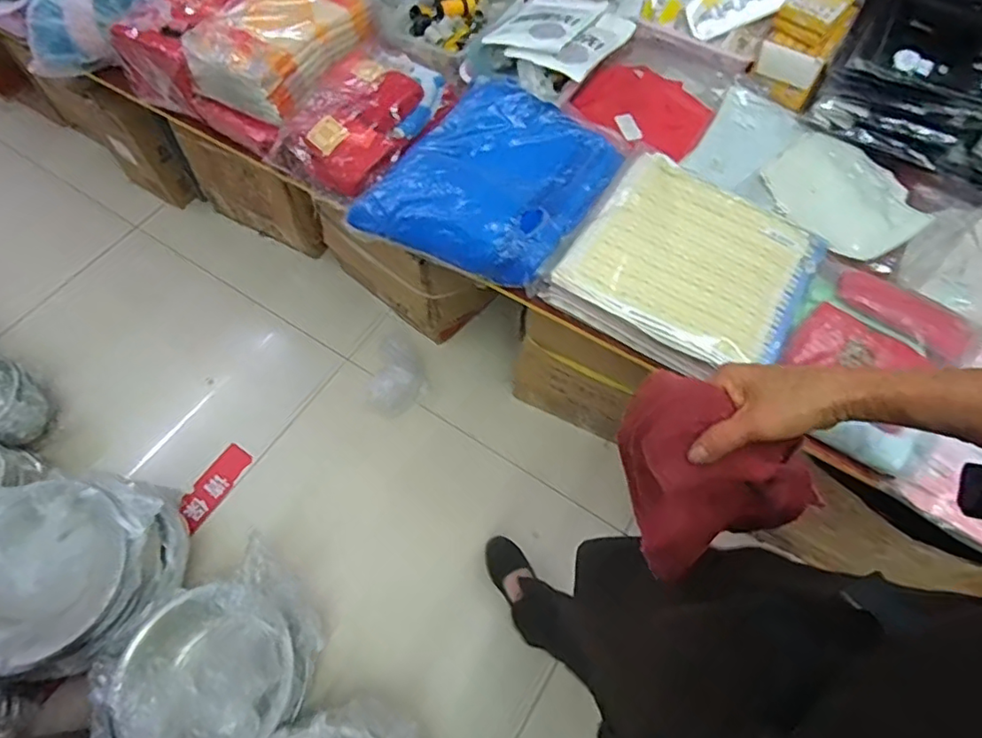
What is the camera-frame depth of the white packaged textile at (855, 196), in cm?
105.7
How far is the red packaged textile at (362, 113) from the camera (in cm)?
105.4
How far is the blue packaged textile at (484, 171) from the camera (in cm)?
100.4
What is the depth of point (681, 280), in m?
0.892
